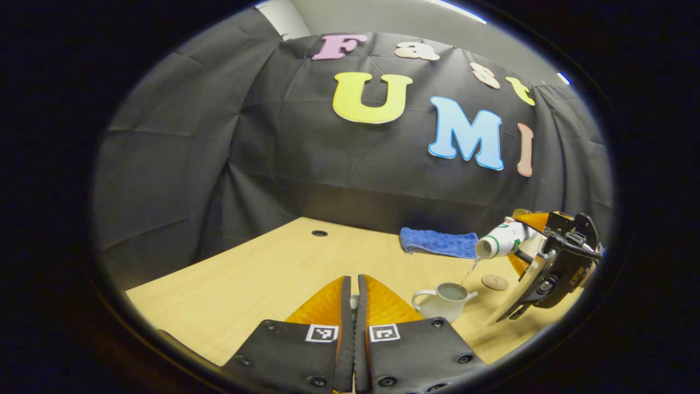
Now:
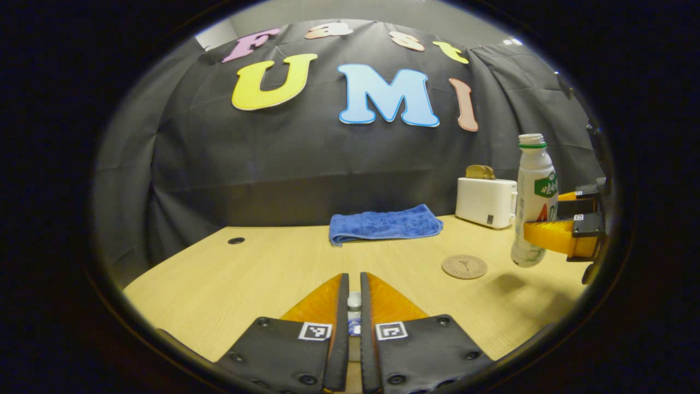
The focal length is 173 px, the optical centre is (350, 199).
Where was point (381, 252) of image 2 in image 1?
[441, 264]
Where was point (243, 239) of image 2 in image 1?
[325, 233]
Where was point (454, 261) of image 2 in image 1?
[489, 278]
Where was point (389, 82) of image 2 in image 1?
[471, 122]
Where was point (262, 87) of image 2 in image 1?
[363, 101]
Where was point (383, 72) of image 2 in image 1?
[467, 110]
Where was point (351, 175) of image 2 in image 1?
[427, 199]
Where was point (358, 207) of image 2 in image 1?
[423, 224]
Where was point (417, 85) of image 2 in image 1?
[492, 128]
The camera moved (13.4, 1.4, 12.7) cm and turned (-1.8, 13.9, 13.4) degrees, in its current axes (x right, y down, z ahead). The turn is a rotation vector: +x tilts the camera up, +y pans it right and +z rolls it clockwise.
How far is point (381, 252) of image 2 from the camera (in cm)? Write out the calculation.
Same point in image 1: (441, 264)
Lens distortion: too large to triangulate
Estimated depth ≈ 37.9 cm
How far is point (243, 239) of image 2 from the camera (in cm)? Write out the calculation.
Same point in image 1: (325, 233)
Lens distortion: too large to triangulate
Estimated depth ≈ 45.6 cm
